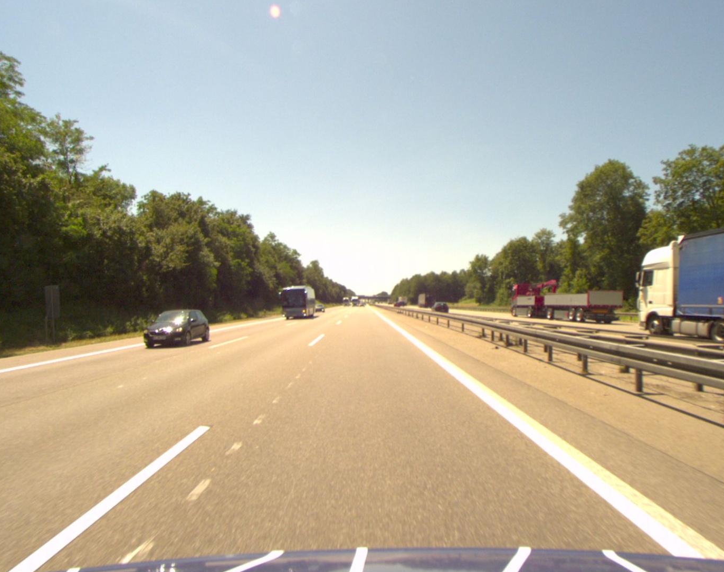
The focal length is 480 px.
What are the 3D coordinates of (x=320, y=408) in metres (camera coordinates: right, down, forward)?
(-0.67, 1.93, 7.43)

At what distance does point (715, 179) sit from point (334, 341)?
6213 centimetres

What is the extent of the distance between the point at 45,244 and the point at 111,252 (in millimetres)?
5930

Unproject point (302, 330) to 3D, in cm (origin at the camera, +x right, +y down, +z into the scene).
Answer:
(-366, 272, 2888)

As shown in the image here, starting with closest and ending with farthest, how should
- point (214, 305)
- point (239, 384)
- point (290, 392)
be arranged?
point (290, 392) < point (239, 384) < point (214, 305)

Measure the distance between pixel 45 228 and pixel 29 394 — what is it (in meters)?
21.2

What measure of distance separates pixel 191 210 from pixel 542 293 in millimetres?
40965

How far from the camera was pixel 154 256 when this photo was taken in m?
40.7

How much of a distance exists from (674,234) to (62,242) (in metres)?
70.8

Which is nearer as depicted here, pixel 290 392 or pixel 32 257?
pixel 290 392

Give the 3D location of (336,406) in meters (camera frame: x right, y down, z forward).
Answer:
(-0.42, 1.93, 7.53)

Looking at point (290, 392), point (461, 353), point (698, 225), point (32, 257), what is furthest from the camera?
point (698, 225)

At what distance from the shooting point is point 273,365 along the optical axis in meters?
13.1

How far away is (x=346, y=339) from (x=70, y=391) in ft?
40.7

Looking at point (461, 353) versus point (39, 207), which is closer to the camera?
point (461, 353)

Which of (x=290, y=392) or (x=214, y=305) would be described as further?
(x=214, y=305)

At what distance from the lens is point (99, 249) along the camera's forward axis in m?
32.6

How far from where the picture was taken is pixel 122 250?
3486 cm

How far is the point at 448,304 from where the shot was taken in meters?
56.5

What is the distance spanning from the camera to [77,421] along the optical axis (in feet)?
23.5

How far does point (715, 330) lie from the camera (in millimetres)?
16839

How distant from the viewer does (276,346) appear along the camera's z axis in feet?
59.9

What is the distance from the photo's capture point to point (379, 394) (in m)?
8.45
